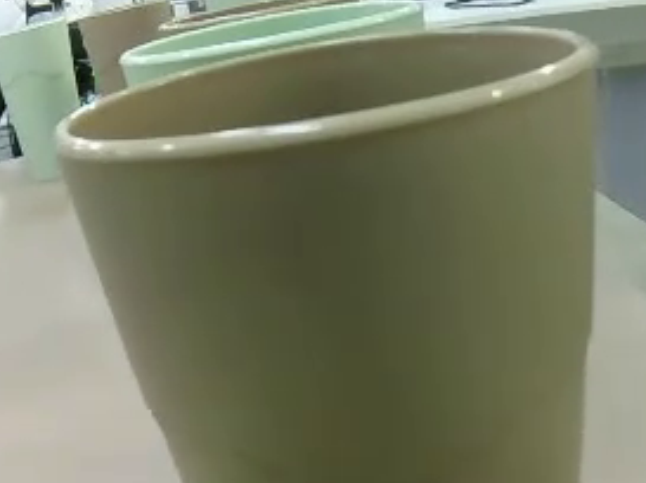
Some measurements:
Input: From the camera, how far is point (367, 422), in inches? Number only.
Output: 4.0
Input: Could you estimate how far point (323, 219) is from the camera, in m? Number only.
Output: 0.091
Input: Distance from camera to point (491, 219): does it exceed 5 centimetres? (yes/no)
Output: yes
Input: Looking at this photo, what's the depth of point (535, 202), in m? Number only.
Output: 0.099
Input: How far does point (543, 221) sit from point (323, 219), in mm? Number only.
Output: 29
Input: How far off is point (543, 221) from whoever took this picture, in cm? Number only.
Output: 10.1
